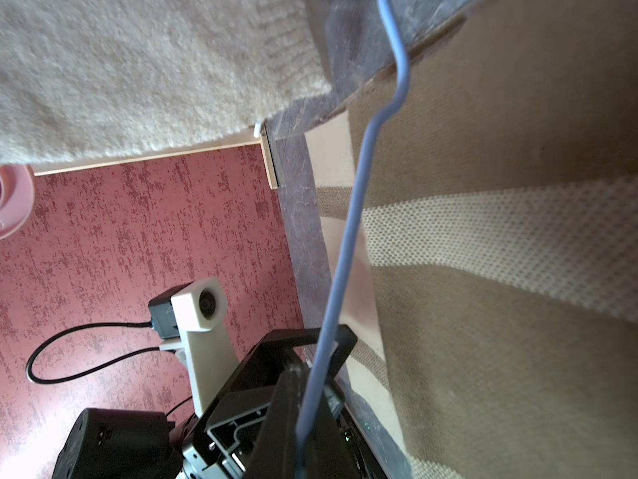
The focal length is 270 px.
(1) the depth at the spot at pixel 218,415?
A: 1.553 m
B: 0.338 m
C: 0.158 m
D: 0.725 m
Solution: C: 0.158 m
(2) So how much further back is the spot at pixel 295,294 than the spot at pixel 314,35, then?
A: 0.175 m
B: 0.527 m
C: 0.303 m
Solution: B: 0.527 m
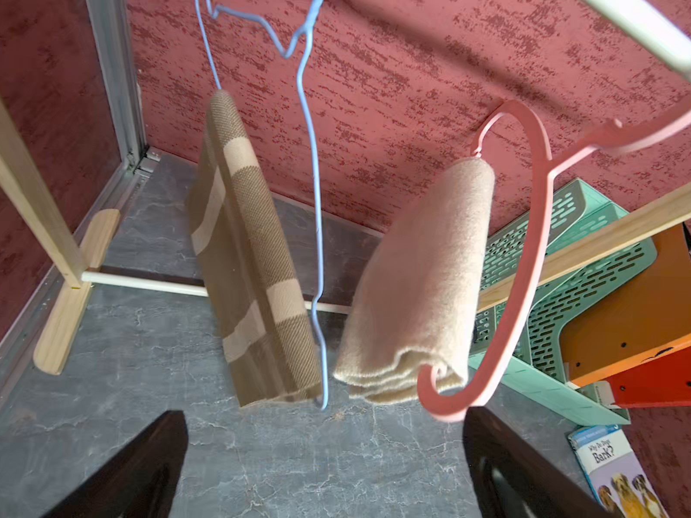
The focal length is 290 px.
(3) the depth at the spot at pixel 322,136?
A: 0.504 m
B: 0.236 m
C: 1.076 m
D: 0.111 m
Solution: A: 0.504 m
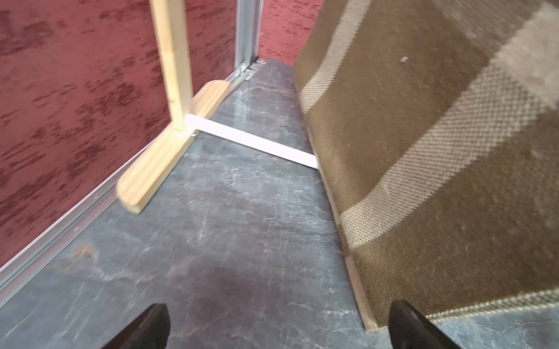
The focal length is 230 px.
(4) the depth at the spot at pixel 313,119?
A: 0.255 m
B: 0.543 m
C: 1.158 m
D: 2.468 m
Solution: A: 0.255 m
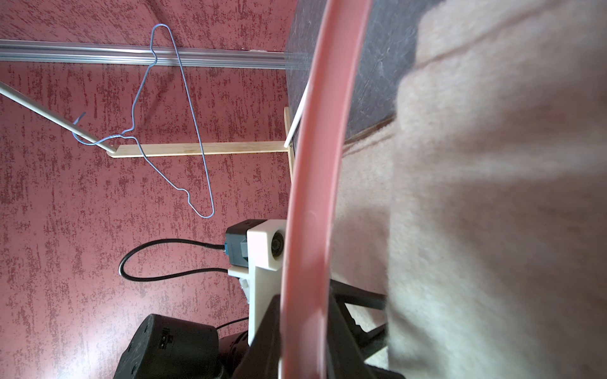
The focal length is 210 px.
(5) the depth at the spot at pixel 53,141?
A: 0.333 m
B: 0.553 m
Solution: B: 0.553 m
